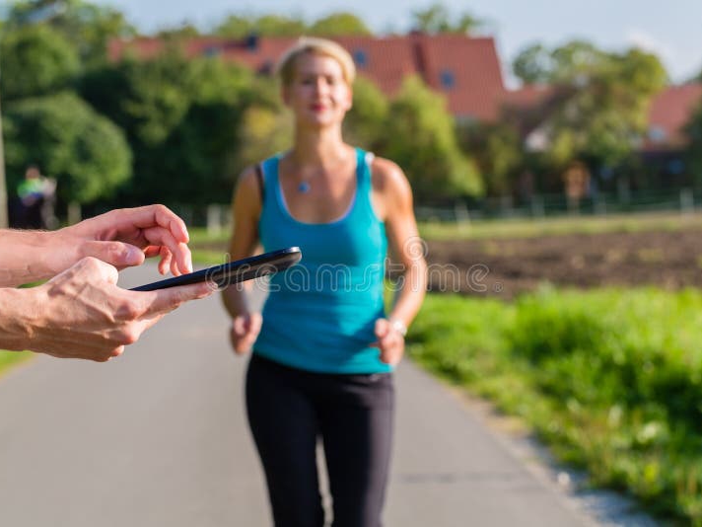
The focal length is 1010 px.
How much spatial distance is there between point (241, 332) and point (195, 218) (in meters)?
39.3

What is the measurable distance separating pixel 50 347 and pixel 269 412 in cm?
151

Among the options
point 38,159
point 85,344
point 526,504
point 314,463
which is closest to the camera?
point 85,344

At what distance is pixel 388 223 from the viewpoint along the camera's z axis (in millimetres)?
3351

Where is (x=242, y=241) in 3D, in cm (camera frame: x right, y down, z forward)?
(-38, -8, 354)

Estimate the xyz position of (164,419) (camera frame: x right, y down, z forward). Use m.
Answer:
(-1.23, 1.03, 6.66)

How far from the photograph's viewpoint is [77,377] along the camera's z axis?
840 cm

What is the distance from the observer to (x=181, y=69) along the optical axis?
46711 millimetres

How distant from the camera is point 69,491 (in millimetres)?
5055

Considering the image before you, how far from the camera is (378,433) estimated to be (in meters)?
3.17

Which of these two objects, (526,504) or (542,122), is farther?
(542,122)

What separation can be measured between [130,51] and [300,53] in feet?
150

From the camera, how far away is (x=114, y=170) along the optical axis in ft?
141

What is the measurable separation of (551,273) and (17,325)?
14211 mm

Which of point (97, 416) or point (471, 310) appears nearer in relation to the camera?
point (97, 416)

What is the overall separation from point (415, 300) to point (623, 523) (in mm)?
1509

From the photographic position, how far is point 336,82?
3.44 metres

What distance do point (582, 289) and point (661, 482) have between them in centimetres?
847

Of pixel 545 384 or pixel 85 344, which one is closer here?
pixel 85 344

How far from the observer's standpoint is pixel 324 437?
3229mm

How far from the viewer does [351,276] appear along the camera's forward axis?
10.6ft

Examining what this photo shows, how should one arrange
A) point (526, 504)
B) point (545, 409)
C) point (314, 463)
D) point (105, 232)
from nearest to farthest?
point (105, 232), point (314, 463), point (526, 504), point (545, 409)

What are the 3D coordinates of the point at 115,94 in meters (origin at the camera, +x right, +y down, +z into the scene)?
(-10.90, -7.84, 46.72)
